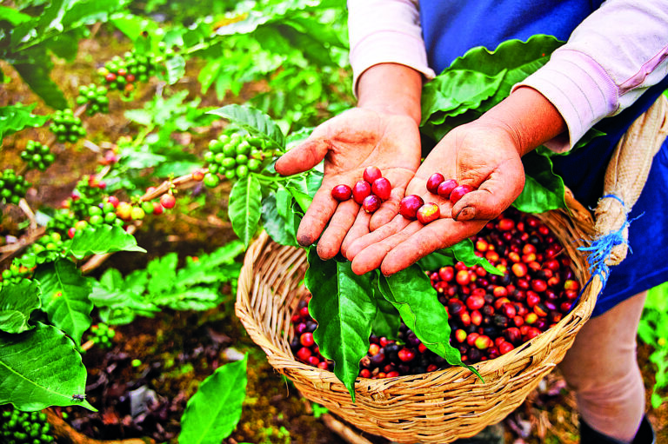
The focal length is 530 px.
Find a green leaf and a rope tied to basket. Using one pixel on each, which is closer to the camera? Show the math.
Green leaf: at (340, 314), depth ≈ 40.2 cm
Rope tied to basket: at (606, 247), depth ≈ 44.7 cm
Depths: 40.2 < 44.7
Answer: green leaf
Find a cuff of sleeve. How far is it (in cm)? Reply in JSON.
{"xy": [574, 93], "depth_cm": 41.3}
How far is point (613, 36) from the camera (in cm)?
40.6
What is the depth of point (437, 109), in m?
0.501
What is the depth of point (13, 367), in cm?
40.2
